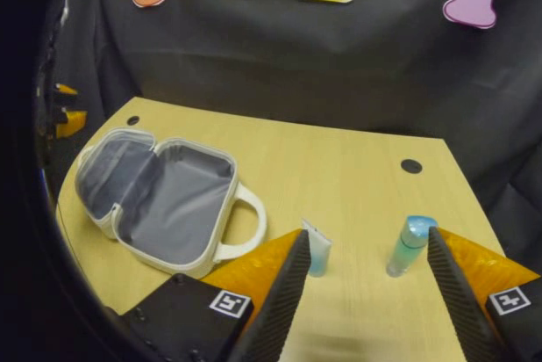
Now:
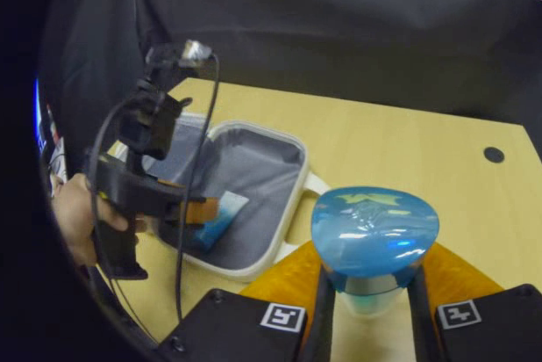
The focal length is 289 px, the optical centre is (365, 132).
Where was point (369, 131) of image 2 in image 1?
[294, 148]
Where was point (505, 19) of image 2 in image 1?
[420, 42]
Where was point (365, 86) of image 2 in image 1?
[291, 106]
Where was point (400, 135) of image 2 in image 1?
[322, 151]
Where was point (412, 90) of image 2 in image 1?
[335, 110]
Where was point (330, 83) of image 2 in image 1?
[260, 104]
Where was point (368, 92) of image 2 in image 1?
[295, 112]
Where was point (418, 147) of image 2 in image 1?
[339, 161]
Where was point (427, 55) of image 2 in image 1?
[347, 77]
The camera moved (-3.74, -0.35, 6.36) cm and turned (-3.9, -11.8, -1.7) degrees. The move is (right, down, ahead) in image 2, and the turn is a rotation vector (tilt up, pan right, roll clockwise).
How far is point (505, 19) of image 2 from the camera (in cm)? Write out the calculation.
Match in image 1: (420, 42)
Lens distortion: too large to triangulate
Depth ≈ 56.8 cm
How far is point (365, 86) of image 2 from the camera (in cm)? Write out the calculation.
Match in image 1: (291, 106)
Lens distortion: too large to triangulate
Depth ≈ 75.1 cm
